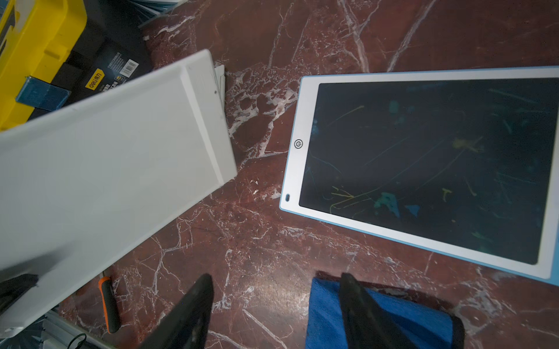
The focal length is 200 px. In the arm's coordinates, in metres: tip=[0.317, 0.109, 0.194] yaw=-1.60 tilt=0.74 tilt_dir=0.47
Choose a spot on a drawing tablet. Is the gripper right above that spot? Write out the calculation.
Drawing tablet: pixel (422, 161)
Going straight down, the gripper lands at: (331, 235)
Gap right in the image: about 0.106 m
Gap up in the image: about 0.083 m
Image right, in the arm's axes = (cos(yaw), sin(yaw)) = (cos(-1.60), sin(-1.60)) = (-0.029, -1.000)
Image up, in the arm's axes = (-sin(yaw), cos(yaw)) = (1.000, -0.029)
Move = gap right * image right + gap up * image up = 0.106 * (-0.029, -1.000) + 0.083 * (1.000, -0.029) = (0.080, -0.108) m
Goal = tip + move = (0.317, 0.109) + (0.080, -0.108) = (0.397, 0.001) m
Length of the move = sqrt(0.080^2 + (-0.108)^2) = 0.134 m
Lined up (within 0.02 m)? 0.134 >= 0.02, so no
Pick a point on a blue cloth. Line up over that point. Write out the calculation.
Blue cloth: pixel (424, 324)
Going straight down, the gripper lands at: (331, 235)
Gap right in the image: about 0.090 m
Gap up in the image: about -0.074 m
Image right, in the arm's axes = (cos(yaw), sin(yaw)) = (cos(-1.60), sin(-1.60)) = (-0.029, -1.000)
Image up, in the arm's axes = (-sin(yaw), cos(yaw)) = (1.000, -0.029)
Move = gap right * image right + gap up * image up = 0.090 * (-0.029, -1.000) + (-0.074) * (1.000, -0.029) = (-0.077, -0.088) m
Goal = tip + move = (0.317, 0.109) + (-0.077, -0.088) = (0.240, 0.021) m
Length of the move = sqrt((-0.077)^2 + (-0.088)^2) = 0.117 m
Lined up before moving (within 0.02 m)? 0.117 >= 0.02, so no
